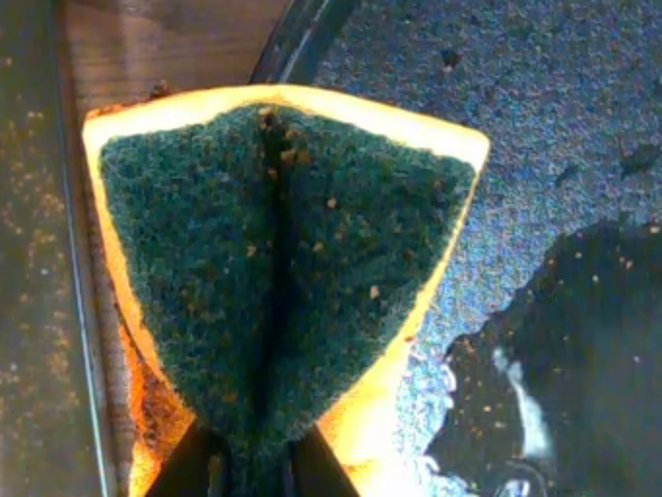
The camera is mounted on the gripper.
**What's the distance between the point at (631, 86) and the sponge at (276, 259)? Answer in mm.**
approx. 146 millimetres

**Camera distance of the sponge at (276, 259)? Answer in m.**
approx. 0.090 metres

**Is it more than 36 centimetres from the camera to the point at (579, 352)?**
no

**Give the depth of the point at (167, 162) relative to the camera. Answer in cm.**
approx. 8.4 centimetres

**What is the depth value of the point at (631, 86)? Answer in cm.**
approx. 19.1 centimetres

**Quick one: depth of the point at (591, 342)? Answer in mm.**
approx. 207 millimetres

